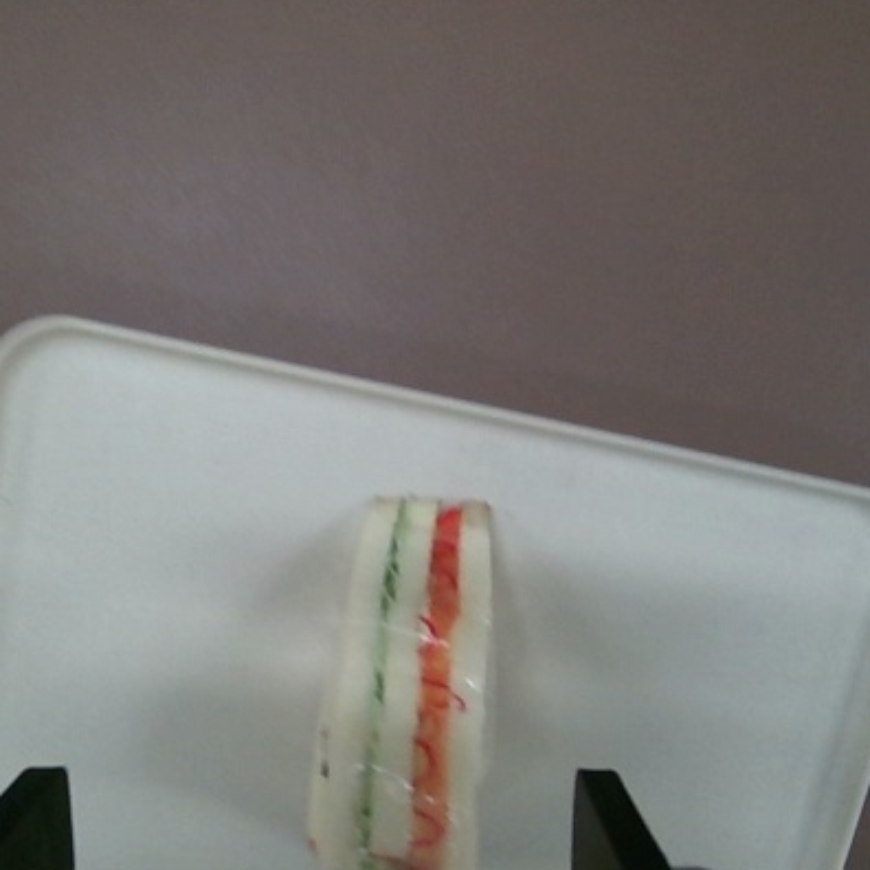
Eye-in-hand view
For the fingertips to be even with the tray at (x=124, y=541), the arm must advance 7.3 in.
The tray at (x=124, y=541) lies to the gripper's left.
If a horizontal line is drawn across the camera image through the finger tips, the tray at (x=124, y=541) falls above it.
